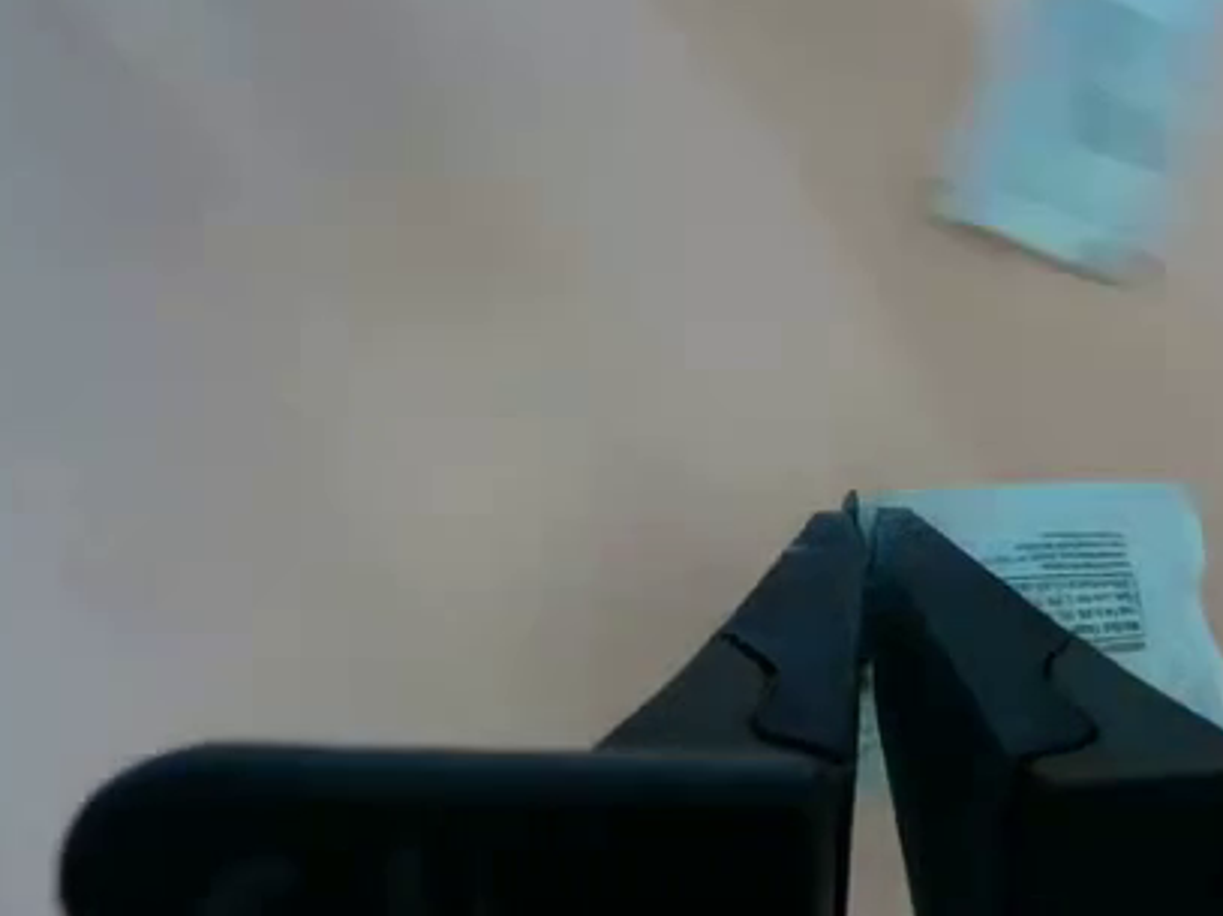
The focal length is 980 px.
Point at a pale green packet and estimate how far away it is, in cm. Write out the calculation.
Position in the image: (1071, 142)
Edges: (986, 70), (1186, 136)
Apparent size = sqrt((1186 - 986)**2 + (136 - 70)**2) = 211 px
Physical size ~ 3.0 cm
Depth = focal length * physical size / apparent size = 980 * 3.0 / 211 = 13.9 cm
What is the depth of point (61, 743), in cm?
11.8
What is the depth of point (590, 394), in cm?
13.0
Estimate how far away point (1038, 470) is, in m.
0.125
